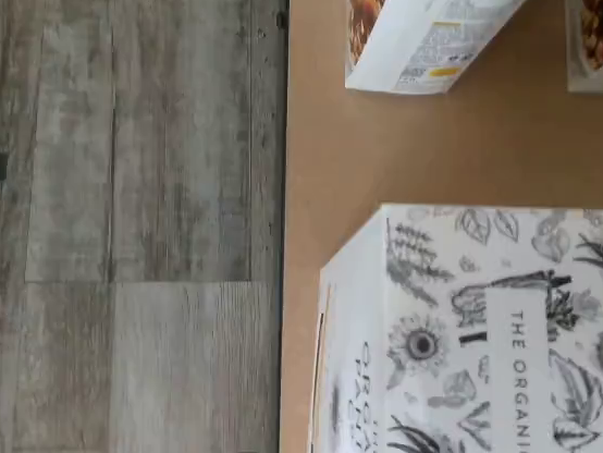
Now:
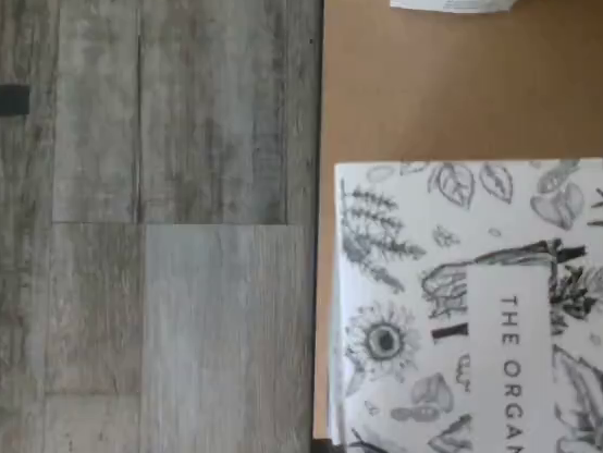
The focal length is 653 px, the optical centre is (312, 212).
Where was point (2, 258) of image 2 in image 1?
out of view
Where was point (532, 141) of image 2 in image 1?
[470, 203]
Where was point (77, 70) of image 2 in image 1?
[54, 139]
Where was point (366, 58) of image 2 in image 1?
[324, 131]
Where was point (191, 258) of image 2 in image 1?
[159, 314]
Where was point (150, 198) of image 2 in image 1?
[121, 258]
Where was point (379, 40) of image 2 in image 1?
[336, 116]
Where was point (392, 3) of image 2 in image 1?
[347, 85]
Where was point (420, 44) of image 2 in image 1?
[371, 119]
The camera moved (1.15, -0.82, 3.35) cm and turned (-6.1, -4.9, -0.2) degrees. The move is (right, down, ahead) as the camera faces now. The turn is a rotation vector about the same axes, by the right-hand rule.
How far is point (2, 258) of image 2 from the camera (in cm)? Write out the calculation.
In image 1: out of view, so can't triangulate
Depth ≈ 37.8 cm
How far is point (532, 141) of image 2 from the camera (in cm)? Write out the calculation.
In image 1: (470, 203)
Lens distortion: small
With the camera's turn undone = (470, 203) rotated by (6.1, 4.9, 0.2) degrees = (532, 133)
Disparity in y = 133 - 141 = -8 px, too small to triangulate
Depth ≈ 31.6 cm
